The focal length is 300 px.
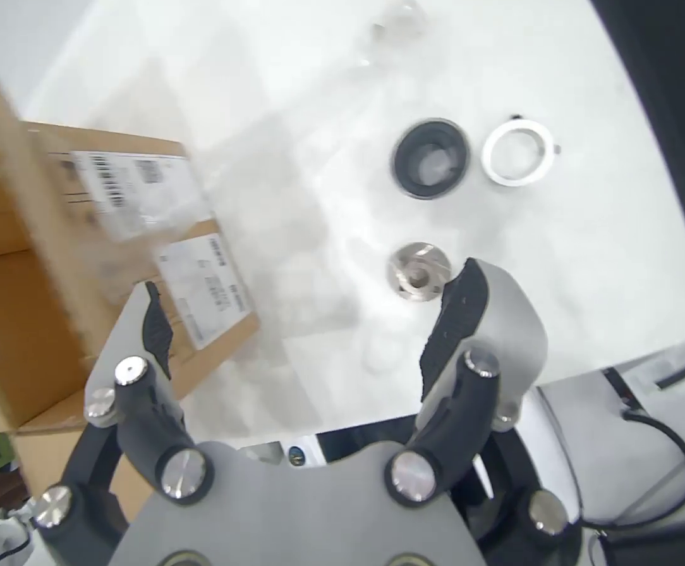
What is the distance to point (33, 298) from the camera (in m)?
0.365

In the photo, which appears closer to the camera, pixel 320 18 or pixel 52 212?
pixel 52 212

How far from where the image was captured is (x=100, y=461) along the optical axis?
0.219ft

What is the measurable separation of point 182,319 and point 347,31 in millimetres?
292

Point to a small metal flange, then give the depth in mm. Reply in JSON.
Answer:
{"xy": [418, 272], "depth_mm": 294}

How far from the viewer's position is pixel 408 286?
30.1 cm

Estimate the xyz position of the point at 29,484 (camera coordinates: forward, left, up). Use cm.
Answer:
(30.9, 38.0, -25.1)

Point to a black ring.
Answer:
(430, 159)

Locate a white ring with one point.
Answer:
(517, 151)

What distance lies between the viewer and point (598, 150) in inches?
8.98

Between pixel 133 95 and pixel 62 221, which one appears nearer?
pixel 62 221

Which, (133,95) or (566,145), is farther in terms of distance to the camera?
(133,95)

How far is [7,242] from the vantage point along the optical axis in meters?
0.315

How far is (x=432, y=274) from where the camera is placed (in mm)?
291

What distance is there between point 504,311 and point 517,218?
20.7 cm

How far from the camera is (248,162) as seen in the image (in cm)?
30.7

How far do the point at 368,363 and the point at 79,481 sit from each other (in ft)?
0.960

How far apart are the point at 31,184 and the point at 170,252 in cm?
11.1

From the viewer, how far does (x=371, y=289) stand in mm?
313

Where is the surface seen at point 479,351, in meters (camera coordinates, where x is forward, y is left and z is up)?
(0.080, -0.034, -0.018)
